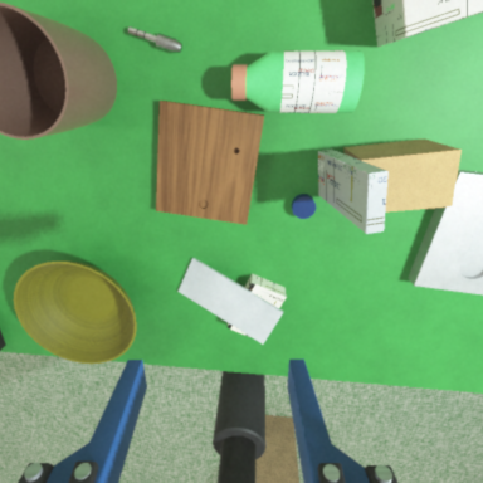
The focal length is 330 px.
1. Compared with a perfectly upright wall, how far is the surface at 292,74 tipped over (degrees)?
77°.
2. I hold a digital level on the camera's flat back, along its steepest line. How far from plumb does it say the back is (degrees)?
65°.
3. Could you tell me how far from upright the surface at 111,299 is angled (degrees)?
88°.
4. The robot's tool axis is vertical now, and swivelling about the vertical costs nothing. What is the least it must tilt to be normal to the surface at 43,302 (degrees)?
46°.
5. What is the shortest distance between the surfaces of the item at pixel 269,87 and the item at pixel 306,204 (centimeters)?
8.9 cm.
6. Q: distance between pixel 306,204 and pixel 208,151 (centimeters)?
12.4 cm.
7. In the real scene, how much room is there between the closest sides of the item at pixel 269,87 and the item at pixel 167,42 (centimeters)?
5.7 cm.
